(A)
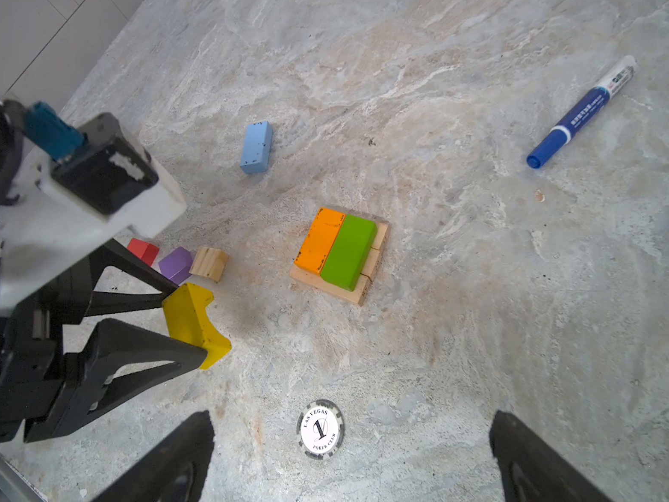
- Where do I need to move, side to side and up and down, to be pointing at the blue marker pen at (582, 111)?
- 213mm right and 87mm up.
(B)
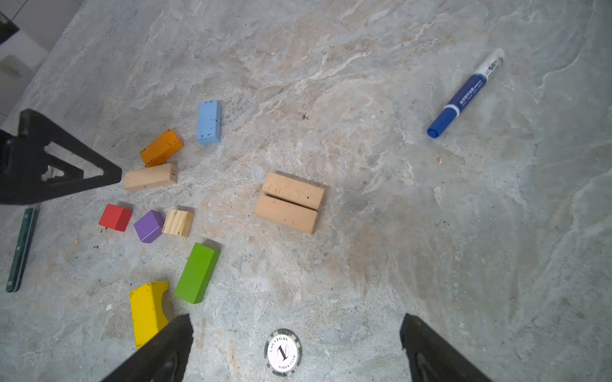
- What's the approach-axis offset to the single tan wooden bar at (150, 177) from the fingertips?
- 231mm.
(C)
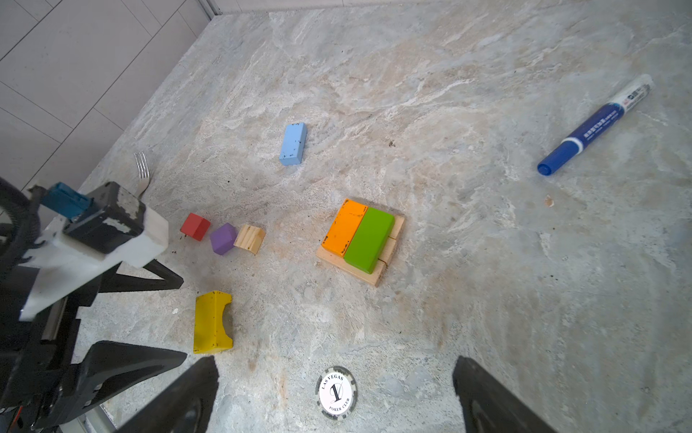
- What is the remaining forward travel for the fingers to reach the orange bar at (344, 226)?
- 174mm.
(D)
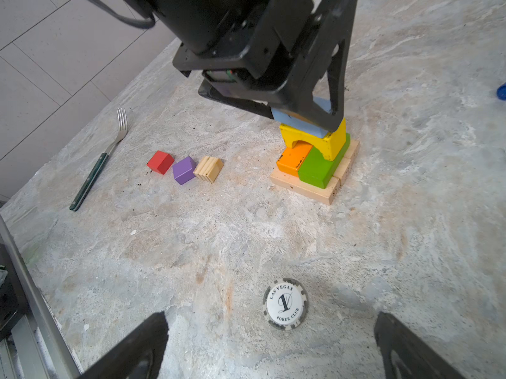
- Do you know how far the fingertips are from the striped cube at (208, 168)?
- 232mm.
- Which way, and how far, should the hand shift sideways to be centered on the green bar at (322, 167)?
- 55mm right.
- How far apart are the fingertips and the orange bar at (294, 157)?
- 169mm.
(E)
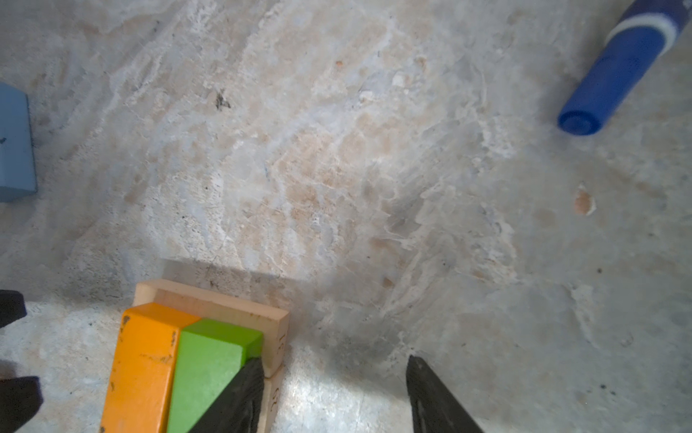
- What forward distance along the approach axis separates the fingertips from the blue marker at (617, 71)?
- 41mm.
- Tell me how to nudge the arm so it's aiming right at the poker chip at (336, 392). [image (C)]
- 6mm right and 140mm down.
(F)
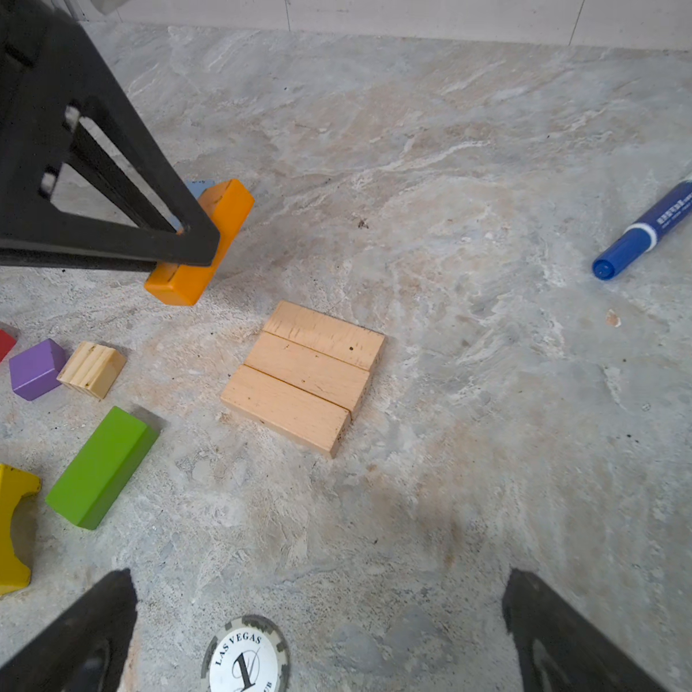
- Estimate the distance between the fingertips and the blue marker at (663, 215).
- 297mm.
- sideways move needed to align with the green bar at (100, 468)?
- 120mm left.
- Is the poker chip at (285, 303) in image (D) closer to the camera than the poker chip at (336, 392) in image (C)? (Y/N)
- Y.
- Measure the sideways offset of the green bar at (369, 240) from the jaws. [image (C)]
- 39mm right.
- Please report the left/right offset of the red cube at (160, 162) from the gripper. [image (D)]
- 165mm left.
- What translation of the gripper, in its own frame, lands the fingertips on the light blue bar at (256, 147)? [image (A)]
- 107mm left, 49mm up and 309mm forward.
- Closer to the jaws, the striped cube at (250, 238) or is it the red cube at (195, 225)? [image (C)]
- The striped cube.
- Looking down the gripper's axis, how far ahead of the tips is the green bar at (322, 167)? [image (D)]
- 141mm.
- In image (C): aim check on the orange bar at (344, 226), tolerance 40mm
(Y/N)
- Y.
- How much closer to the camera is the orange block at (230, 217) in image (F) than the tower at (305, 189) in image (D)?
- 48mm.
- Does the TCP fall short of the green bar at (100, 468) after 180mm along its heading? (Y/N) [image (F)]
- N.
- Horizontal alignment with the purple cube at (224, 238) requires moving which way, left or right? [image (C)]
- Left.
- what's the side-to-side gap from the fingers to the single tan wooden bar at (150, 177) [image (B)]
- 201mm left.
